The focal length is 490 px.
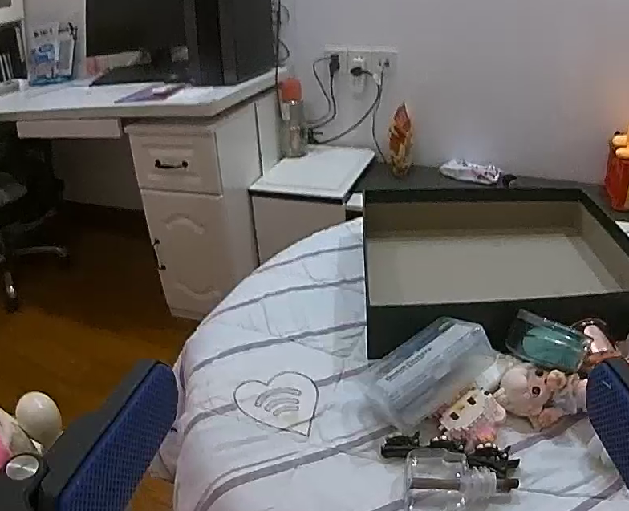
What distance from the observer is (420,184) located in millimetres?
1456

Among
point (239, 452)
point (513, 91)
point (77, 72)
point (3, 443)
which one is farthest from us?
point (77, 72)

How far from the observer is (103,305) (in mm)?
1676

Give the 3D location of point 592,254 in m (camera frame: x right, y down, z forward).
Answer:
(0.315, 0.003, 0.501)

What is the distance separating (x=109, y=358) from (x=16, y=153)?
0.861m

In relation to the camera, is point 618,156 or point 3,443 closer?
point 3,443

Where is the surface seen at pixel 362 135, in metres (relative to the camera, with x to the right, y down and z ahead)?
(0.158, -0.403, 1.632)

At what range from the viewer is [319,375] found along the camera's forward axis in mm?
383

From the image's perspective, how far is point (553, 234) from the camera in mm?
550

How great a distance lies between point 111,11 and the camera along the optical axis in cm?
154.1

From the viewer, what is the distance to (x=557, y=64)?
4.259 ft

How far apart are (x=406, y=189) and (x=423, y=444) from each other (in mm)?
323

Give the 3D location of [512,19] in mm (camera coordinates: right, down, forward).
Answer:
(585, -712, 1284)

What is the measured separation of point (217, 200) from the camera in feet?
4.328

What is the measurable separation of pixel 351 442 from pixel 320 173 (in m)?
1.230

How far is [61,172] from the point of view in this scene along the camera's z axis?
2246 millimetres

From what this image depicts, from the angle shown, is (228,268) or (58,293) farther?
(58,293)

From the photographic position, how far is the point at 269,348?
0.412 m

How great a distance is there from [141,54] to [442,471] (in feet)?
6.049

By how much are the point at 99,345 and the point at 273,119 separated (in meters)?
0.923

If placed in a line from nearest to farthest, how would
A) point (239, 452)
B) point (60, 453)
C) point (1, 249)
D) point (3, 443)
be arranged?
1. point (60, 453)
2. point (239, 452)
3. point (3, 443)
4. point (1, 249)

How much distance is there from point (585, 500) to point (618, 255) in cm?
29.0

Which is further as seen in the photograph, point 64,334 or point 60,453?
point 64,334
